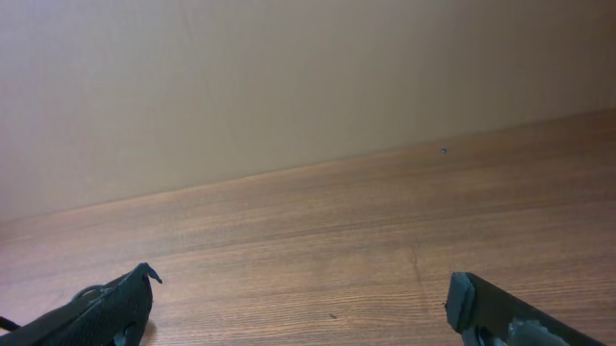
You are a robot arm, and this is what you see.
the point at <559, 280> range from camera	282 mm
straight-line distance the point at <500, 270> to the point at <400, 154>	311 mm
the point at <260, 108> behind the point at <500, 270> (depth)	292 mm
